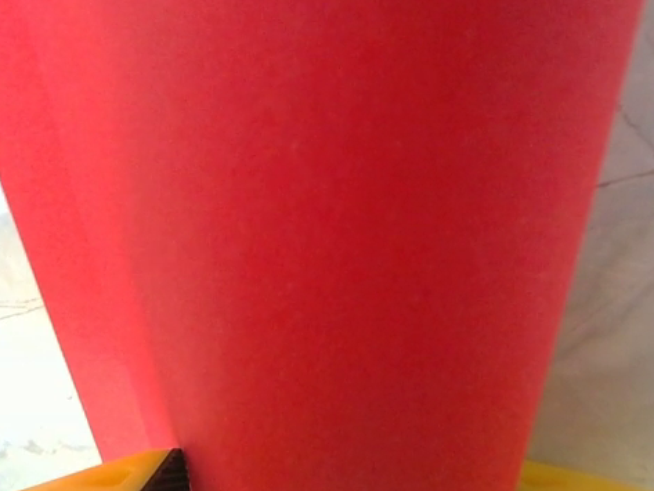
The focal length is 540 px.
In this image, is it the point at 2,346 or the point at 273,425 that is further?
the point at 2,346

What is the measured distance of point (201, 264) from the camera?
0.073 meters

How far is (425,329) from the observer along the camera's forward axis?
65mm

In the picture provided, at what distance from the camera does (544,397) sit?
77 millimetres

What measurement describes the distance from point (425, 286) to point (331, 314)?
1.2 cm

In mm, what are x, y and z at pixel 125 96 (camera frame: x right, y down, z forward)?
(-25, -19, 68)

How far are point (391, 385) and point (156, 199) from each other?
0.039 meters

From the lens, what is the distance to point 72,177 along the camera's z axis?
0.275 ft

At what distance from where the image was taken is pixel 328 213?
0.063 meters

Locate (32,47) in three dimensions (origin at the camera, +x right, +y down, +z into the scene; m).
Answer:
(-0.041, -0.028, 0.076)

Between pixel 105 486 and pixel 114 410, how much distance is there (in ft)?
0.131

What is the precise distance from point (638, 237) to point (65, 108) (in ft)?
0.252

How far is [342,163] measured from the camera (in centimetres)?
6.1

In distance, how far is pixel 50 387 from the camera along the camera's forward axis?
0.121 m

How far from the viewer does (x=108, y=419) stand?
0.114m

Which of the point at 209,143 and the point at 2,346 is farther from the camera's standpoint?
the point at 2,346

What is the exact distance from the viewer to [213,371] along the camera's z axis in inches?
3.13

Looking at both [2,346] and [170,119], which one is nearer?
[170,119]

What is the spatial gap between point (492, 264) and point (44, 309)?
0.293 ft

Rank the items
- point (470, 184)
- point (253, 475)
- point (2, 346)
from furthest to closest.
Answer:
point (2, 346), point (253, 475), point (470, 184)

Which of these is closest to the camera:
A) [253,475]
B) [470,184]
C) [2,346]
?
[470,184]

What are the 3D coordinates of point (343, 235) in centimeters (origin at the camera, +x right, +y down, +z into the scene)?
(0.2, -0.1, 6.4)
